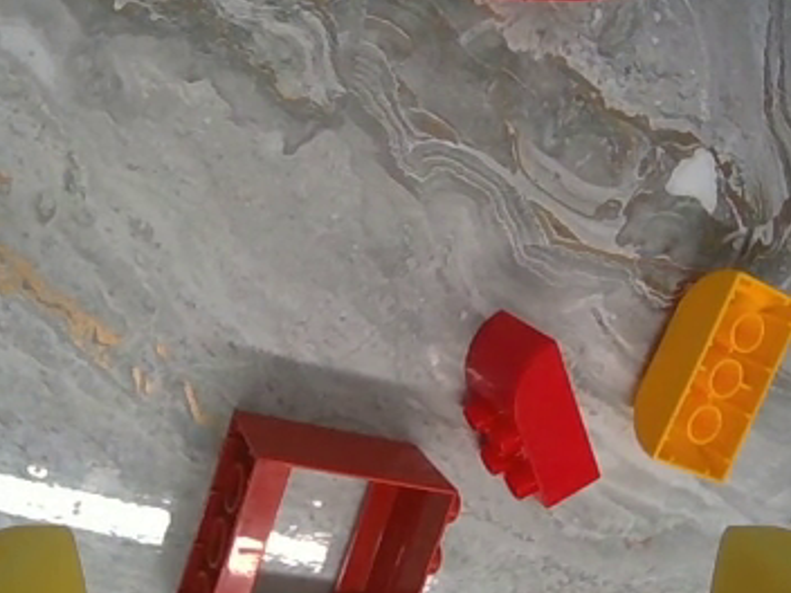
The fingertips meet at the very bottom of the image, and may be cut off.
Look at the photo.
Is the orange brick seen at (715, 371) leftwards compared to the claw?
No.
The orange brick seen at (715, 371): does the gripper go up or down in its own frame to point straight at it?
down
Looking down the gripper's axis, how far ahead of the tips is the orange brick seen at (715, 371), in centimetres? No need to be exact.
17
